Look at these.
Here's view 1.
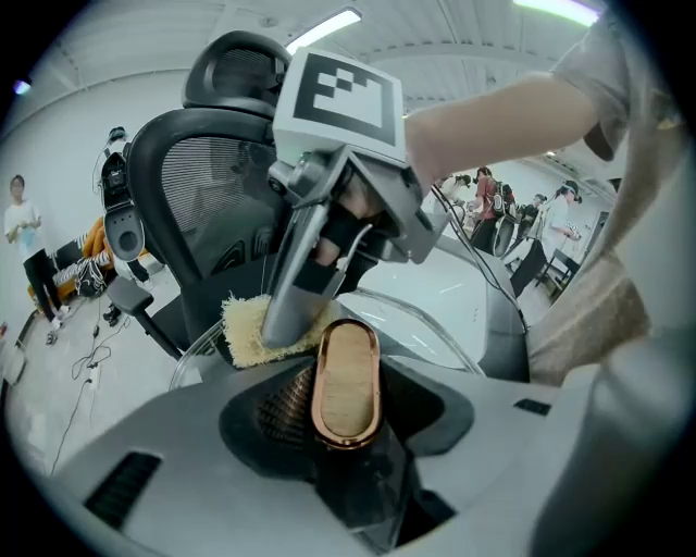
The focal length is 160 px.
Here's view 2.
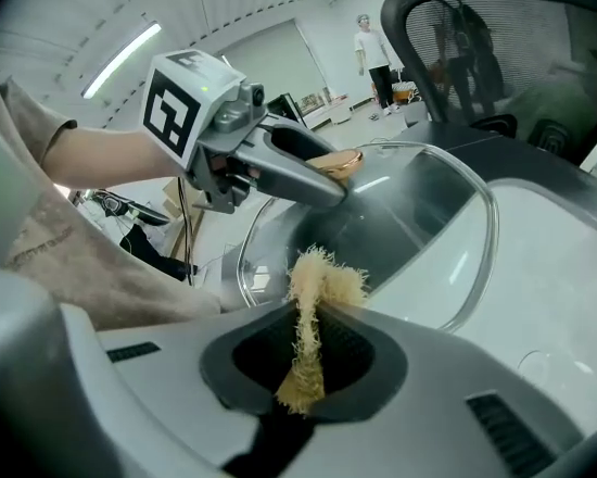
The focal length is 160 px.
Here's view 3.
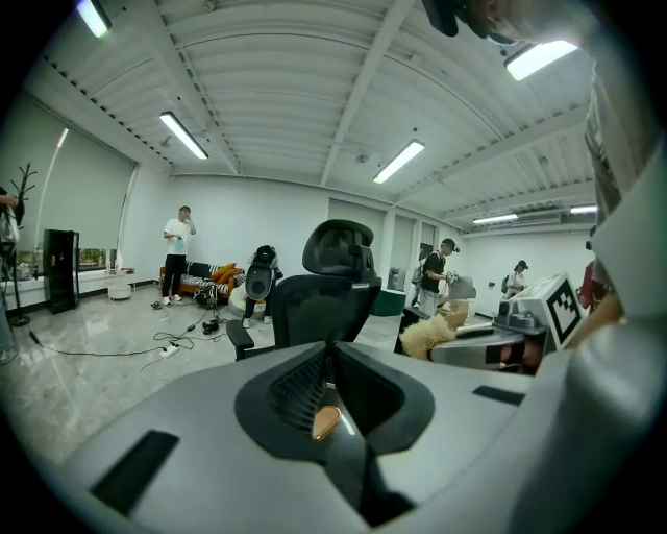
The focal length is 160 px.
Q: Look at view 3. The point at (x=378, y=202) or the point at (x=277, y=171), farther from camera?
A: point at (x=378, y=202)
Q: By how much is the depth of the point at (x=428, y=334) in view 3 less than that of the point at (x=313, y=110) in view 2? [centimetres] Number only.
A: 298.4
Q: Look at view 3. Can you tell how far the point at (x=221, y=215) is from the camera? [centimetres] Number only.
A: 290.7
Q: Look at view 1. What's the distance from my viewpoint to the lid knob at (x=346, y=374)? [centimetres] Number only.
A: 6.8
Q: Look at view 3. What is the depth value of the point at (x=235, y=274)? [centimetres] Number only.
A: 273.4
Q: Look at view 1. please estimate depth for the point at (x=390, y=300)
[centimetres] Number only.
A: 23.6
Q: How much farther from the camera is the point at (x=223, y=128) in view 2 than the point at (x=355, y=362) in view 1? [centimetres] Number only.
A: 3.4
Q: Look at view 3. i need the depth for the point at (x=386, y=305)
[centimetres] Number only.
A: 336.6
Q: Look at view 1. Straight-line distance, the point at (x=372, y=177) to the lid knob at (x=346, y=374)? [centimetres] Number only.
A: 10.6
